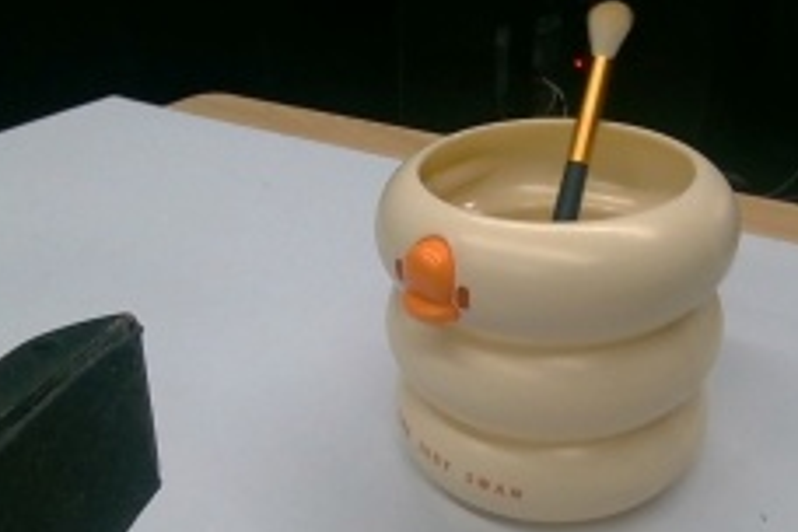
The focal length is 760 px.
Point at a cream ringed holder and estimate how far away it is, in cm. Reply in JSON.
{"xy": [558, 337], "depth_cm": 18.9}
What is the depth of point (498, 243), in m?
0.182
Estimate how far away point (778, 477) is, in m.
0.246
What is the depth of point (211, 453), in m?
0.267
